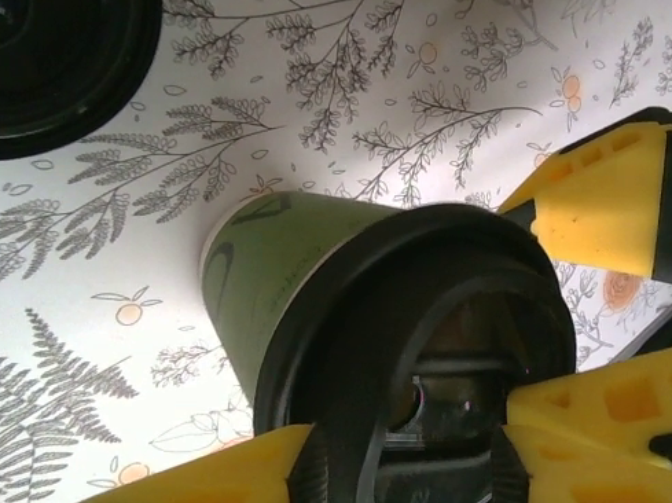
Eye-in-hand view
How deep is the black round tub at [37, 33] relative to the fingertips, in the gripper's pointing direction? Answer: 0.091 metres
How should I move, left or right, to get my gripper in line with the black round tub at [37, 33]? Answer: left
